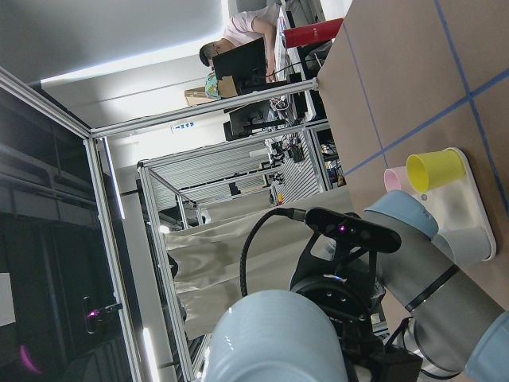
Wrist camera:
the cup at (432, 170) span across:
6 cm
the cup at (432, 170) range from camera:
67 cm
